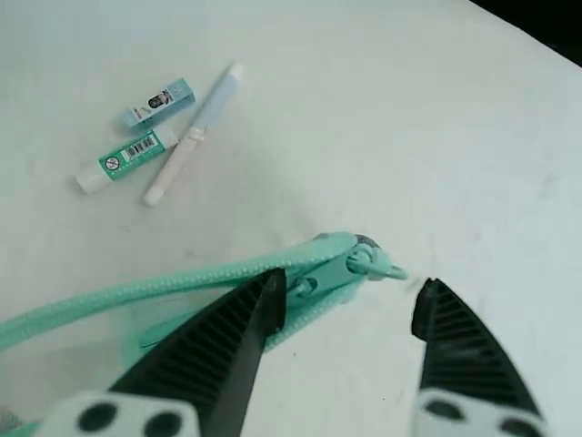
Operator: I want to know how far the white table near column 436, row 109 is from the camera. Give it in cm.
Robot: Roughly 30.7cm.
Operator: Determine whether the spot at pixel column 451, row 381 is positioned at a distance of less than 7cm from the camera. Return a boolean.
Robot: False
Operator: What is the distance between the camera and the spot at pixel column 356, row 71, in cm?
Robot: Looks like 30.5cm.
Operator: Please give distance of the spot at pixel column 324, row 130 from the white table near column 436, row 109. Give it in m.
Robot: Around 0.087m.
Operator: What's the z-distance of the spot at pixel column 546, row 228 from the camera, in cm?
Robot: Roughly 30.3cm from the viewpoint.
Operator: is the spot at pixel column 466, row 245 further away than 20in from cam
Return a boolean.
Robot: False
